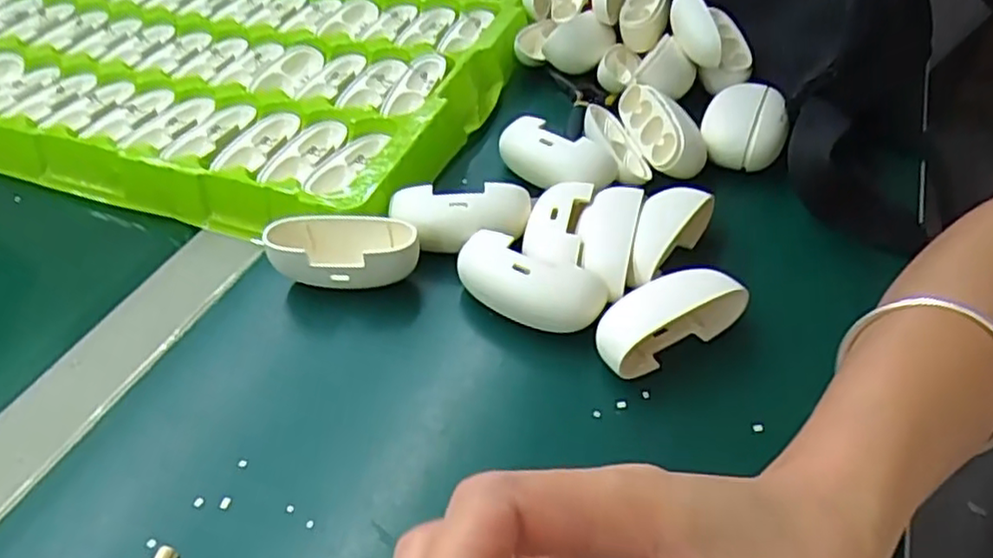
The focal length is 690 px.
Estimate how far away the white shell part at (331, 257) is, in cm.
32.4
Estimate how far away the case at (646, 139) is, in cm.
38.0
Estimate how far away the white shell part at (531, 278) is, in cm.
30.8
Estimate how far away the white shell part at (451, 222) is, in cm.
33.6
